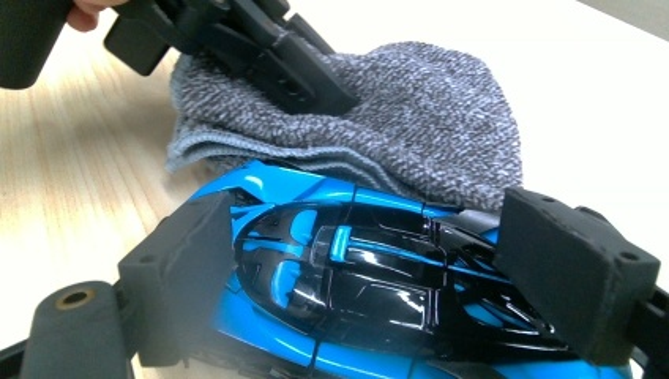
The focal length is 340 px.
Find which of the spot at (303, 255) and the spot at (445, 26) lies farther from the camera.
spot at (445, 26)
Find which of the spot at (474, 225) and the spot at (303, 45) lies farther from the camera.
spot at (303, 45)
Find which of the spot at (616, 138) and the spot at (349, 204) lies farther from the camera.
spot at (616, 138)
